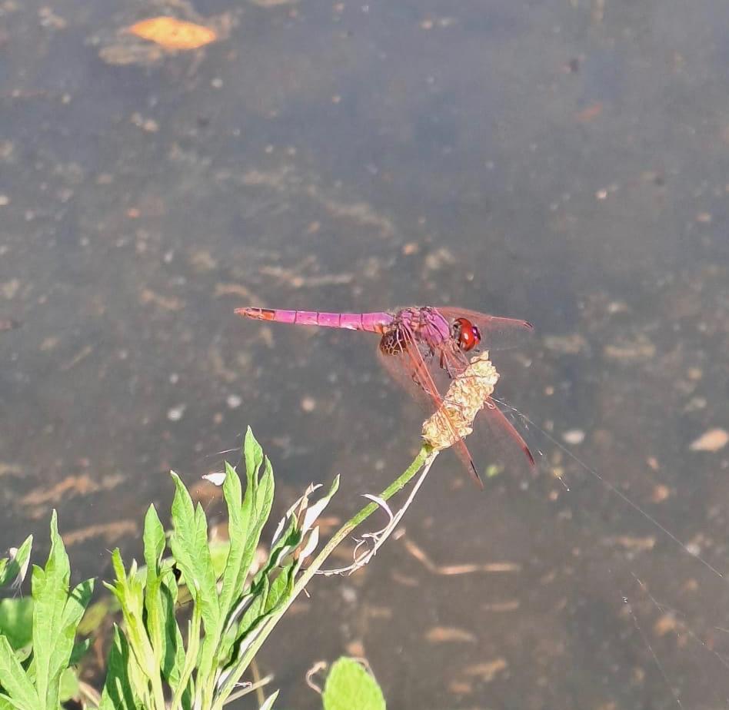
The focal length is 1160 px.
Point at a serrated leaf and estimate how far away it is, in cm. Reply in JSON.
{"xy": [244, 531], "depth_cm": 14.7}
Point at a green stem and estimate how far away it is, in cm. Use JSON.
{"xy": [319, 562], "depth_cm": 14.9}
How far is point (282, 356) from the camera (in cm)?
21.0
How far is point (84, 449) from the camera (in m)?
0.199
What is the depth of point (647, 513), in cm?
19.6
